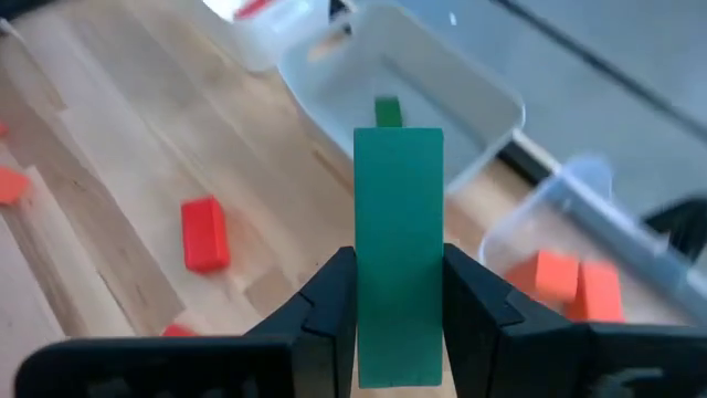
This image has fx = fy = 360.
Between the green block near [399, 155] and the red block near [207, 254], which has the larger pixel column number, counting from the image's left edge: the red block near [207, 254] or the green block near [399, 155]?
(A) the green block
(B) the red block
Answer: (A)
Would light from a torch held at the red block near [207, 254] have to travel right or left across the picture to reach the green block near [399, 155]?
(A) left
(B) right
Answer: (B)
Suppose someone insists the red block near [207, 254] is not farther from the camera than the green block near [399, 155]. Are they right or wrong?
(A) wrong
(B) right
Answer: (A)
